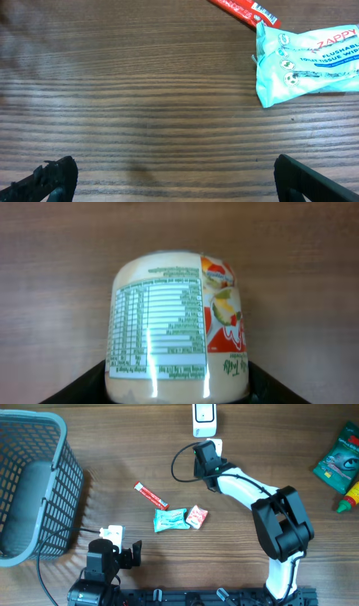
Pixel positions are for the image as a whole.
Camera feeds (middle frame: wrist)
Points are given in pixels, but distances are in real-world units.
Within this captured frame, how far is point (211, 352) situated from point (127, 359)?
1.26 inches

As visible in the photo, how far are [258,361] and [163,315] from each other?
0.094 metres

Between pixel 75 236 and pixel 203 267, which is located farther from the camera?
pixel 75 236

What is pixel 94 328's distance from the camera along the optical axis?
134mm

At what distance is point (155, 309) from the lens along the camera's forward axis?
7.1 cm

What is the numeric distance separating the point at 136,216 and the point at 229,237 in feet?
0.264

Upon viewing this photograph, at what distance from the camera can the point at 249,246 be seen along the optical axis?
0.484 feet

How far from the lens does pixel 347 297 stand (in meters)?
0.138

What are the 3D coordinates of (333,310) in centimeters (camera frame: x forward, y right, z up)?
(13.6, 11.8, -0.6)

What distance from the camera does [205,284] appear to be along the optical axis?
75mm

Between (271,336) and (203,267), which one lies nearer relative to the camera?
(203,267)

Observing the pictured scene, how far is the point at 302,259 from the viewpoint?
14.5 cm

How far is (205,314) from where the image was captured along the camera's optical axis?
2.81 inches

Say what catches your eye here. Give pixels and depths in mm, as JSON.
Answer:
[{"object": "yogurt pot", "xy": [174, 331], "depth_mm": 68}]

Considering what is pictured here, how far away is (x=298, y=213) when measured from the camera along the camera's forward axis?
0.154 m

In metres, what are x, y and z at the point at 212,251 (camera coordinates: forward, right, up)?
(0.147, 0.028, 0.042)

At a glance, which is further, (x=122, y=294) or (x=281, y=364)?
(x=281, y=364)
